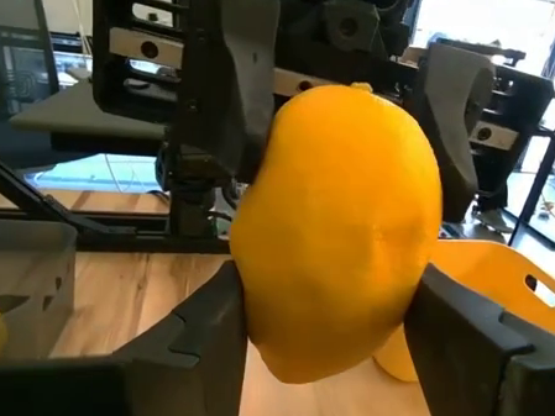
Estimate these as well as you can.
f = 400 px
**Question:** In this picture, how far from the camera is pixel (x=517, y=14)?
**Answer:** 326.6 centimetres, roughly.

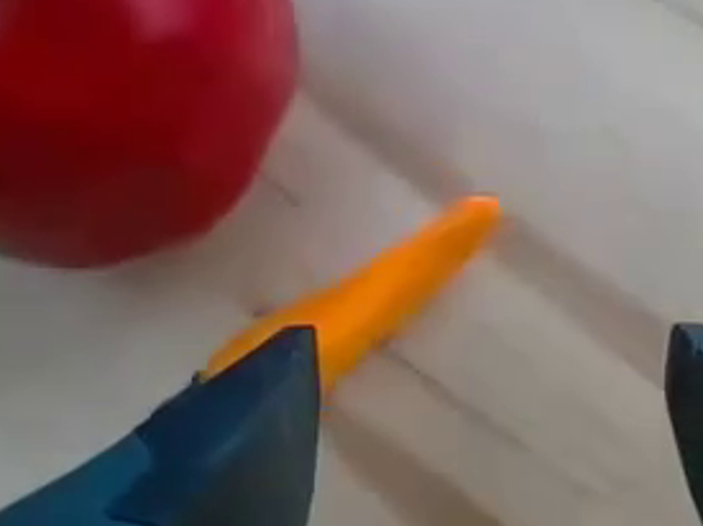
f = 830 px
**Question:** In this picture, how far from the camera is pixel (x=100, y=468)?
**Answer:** 6.9 centimetres, roughly.

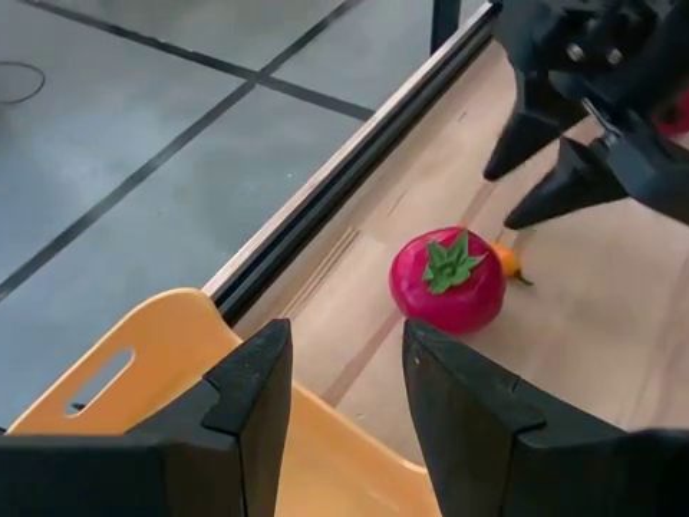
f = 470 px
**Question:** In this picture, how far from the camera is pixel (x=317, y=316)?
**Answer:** 32.8 centimetres, roughly.

